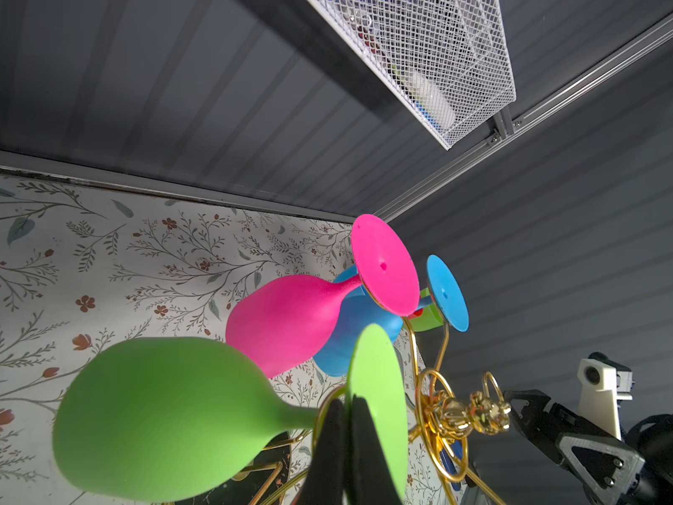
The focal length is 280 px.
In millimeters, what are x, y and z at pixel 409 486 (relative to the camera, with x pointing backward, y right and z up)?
(-557, 147, -436)

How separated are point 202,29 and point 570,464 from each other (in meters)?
0.599

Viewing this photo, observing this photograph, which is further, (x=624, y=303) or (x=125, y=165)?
(x=624, y=303)

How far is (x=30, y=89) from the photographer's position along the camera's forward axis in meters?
0.300

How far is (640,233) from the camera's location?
58.2 cm

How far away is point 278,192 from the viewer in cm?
63.4

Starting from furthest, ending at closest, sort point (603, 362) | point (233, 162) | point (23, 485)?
point (233, 162) > point (603, 362) > point (23, 485)

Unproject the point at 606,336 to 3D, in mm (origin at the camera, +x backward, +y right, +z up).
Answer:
(-614, 611, -177)

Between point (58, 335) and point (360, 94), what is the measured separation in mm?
479

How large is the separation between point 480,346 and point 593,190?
45.1 cm

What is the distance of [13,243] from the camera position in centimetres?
30.1

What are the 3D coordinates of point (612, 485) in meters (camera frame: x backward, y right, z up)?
(-0.297, 0.303, -0.238)

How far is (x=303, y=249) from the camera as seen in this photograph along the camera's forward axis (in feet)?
2.067

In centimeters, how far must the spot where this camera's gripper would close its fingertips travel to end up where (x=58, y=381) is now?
33.6

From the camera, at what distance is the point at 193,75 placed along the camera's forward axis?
343 millimetres

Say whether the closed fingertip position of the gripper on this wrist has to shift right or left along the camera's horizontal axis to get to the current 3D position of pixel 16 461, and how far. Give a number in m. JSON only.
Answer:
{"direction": "left", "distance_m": 0.270}

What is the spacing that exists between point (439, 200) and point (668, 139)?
1.569 feet

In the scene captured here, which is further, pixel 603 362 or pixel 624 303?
pixel 624 303

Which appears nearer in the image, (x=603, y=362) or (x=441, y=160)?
(x=603, y=362)

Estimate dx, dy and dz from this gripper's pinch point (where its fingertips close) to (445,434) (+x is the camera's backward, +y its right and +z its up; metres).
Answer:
(-0.095, 0.072, -0.064)

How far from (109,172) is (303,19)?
32.7 cm

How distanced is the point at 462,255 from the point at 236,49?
717 millimetres

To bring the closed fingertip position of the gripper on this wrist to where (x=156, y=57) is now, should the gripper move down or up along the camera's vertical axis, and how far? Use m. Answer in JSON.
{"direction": "up", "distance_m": 0.247}

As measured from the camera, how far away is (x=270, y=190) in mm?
616

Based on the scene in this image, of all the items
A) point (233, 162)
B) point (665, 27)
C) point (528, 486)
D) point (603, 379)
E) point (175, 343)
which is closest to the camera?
point (175, 343)

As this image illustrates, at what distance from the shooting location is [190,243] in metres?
0.442

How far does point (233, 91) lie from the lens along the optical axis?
1.239ft
